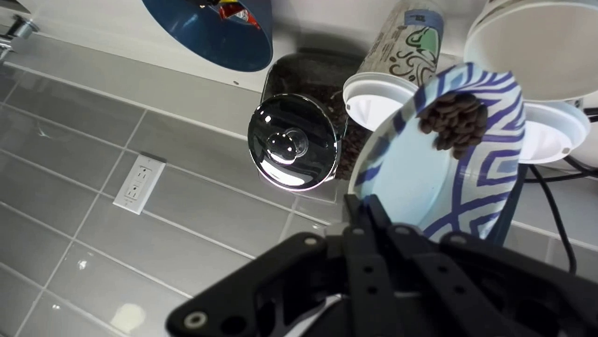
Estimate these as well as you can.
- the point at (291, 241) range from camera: 0.120 m
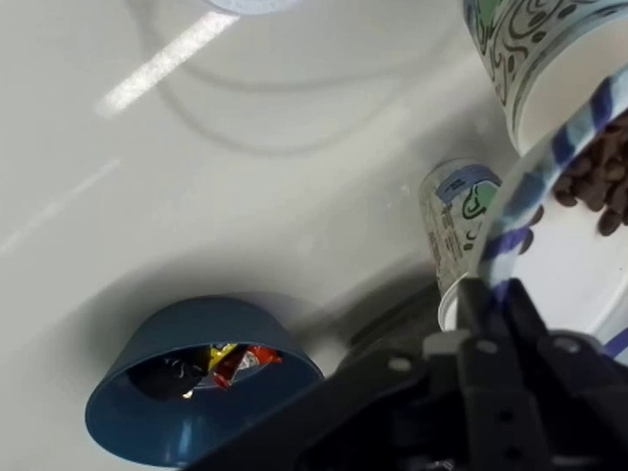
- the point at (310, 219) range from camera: 0.462 m
